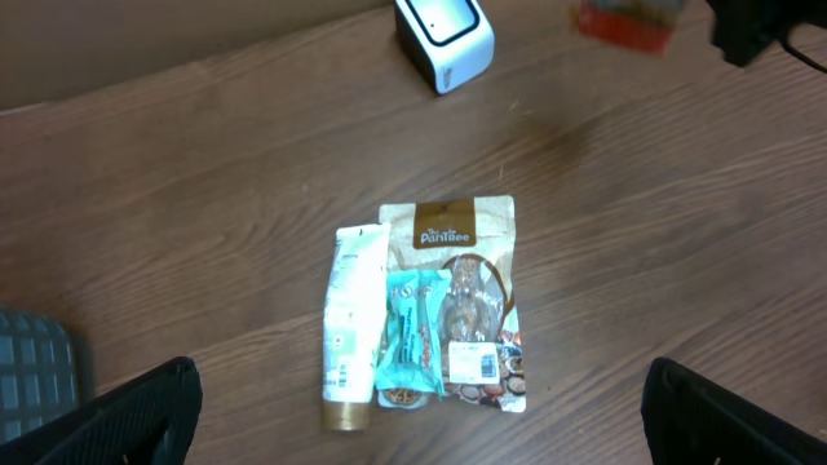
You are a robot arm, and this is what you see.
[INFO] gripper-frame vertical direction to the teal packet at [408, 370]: down
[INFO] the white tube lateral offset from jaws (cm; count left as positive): +6.4
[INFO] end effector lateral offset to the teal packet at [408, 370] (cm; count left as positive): +0.6
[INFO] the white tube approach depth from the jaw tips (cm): 29.7
